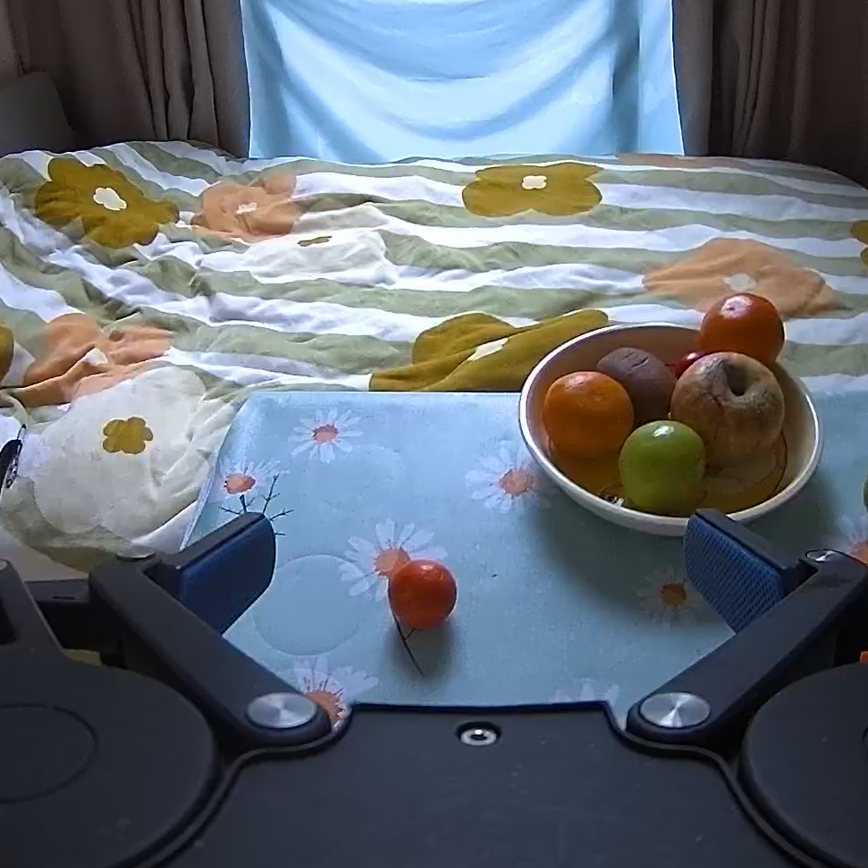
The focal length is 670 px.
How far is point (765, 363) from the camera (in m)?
0.426
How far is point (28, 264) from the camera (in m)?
0.998
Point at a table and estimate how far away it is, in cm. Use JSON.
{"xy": [579, 625], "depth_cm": 33.4}
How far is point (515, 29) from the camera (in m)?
1.513
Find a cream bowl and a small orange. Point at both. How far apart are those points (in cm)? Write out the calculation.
Cream bowl: pixel (803, 454), depth: about 38.7 cm
Small orange: pixel (422, 593), depth: about 32.9 cm
Offset in the image plane: about 24.3 cm
Depth offset = 38.7 - 32.9 = 5.8 cm
Straight-line distance = sqrt(offset in the image plane^2 + depth offset^2) = sqrt(24.3^2 + 5.8^2) = 25.0 cm
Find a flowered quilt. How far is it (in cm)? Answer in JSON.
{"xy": [400, 266], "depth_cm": 107.3}
